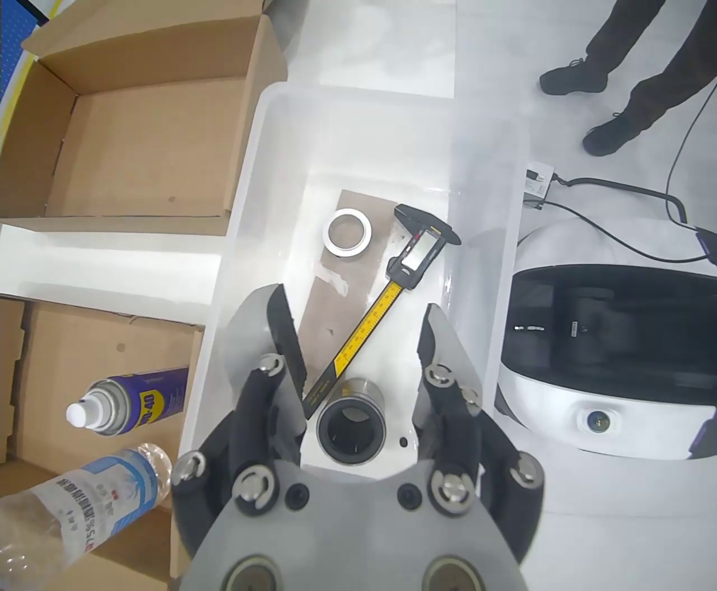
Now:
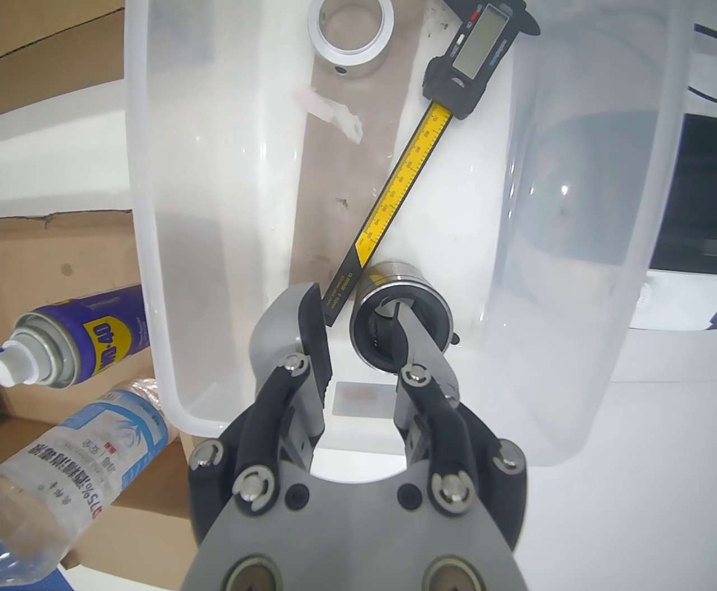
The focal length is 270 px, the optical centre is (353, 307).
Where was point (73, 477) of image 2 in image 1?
[84, 510]
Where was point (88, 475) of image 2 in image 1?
[94, 512]
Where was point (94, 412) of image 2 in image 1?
[109, 464]
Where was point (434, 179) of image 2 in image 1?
[392, 324]
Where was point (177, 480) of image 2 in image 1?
[152, 543]
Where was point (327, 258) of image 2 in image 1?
[314, 368]
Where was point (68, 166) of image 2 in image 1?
[150, 279]
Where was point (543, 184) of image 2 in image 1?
[460, 336]
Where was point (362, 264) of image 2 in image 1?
[337, 375]
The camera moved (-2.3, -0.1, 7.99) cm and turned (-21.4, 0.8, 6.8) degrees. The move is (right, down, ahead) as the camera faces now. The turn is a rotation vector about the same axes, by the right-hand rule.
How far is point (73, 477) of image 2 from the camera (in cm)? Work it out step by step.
Same point in image 1: (84, 510)
Lens distortion: too large to triangulate
Depth ≈ 14.2 cm
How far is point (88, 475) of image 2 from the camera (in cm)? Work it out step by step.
Same point in image 1: (94, 512)
Lens distortion: too large to triangulate
Depth ≈ 15.0 cm
